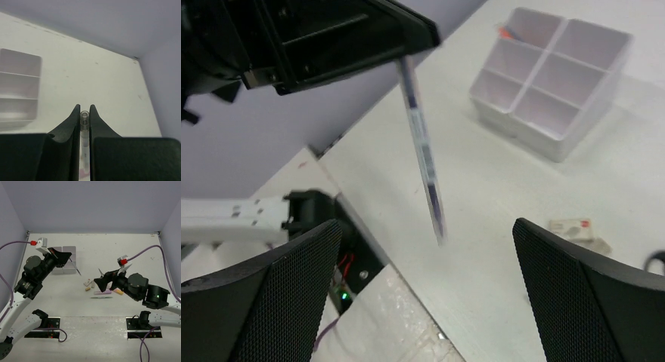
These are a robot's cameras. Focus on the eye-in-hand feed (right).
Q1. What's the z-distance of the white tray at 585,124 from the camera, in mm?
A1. 444 millimeters

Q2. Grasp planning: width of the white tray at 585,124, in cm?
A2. 21.1 centimeters

